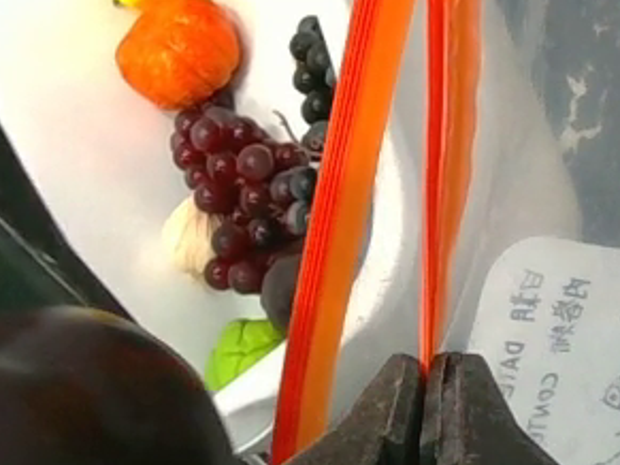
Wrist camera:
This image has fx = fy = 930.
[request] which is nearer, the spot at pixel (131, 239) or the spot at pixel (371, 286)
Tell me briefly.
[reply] It looks like the spot at pixel (371, 286) is nearer.
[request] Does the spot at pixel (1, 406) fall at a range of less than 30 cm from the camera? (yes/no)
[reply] Yes.
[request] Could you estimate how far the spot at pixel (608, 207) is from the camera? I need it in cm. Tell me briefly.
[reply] Its depth is about 39.7 cm.
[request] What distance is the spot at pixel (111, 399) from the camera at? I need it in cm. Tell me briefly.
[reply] That's 12.8 cm.
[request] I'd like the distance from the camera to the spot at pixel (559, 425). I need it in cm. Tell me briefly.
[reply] It's about 39.3 cm away.
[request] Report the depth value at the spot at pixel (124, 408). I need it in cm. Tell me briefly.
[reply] 12.8 cm or so.
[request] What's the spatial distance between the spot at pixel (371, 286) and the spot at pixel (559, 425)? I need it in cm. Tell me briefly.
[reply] approx 14.5 cm
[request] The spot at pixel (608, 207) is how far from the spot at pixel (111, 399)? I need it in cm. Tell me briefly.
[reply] Roughly 31.4 cm in a straight line.
